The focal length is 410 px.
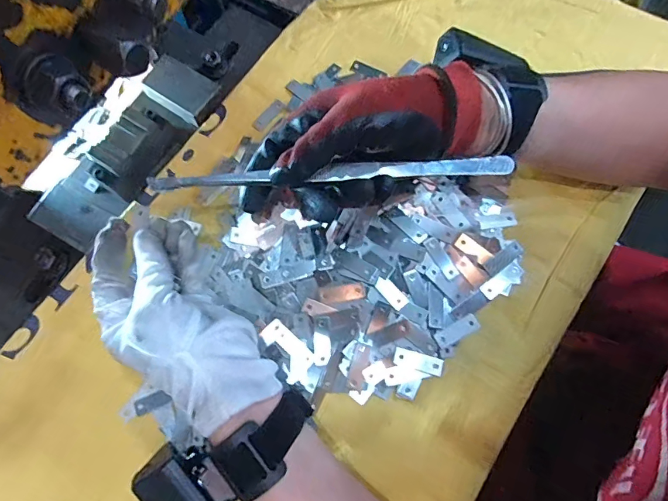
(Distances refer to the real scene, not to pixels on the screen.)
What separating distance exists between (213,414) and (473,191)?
262 mm

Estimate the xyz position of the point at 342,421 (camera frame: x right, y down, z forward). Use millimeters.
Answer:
(5, 124, 301)

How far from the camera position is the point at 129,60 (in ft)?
0.608

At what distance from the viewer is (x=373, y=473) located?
0.287 metres

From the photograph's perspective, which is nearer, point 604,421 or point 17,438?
point 17,438

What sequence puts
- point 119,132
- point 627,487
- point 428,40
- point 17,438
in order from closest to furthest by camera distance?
1. point 627,487
2. point 17,438
3. point 119,132
4. point 428,40

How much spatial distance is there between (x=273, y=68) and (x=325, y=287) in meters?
0.224

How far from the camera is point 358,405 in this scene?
0.995 feet

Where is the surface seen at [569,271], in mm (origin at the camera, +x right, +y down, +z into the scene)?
(178, 16, 328)

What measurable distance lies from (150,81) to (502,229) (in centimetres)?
34.0

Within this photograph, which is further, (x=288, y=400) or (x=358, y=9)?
(x=358, y=9)

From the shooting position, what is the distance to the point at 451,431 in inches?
11.65

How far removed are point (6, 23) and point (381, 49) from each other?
31.8 cm

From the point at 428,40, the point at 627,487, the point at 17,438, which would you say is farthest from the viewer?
the point at 428,40

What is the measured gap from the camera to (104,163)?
33.5 centimetres

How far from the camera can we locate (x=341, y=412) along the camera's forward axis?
30.4 cm

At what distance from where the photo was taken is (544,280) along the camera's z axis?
32.5 centimetres

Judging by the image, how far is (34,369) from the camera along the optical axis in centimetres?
30.5

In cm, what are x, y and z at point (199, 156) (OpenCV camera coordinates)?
(-12.3, -8.6, 37.0)

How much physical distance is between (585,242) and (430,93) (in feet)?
0.591

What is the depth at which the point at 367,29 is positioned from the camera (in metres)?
0.405

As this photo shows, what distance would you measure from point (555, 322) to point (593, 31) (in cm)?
27.2

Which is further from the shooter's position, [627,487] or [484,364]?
[484,364]
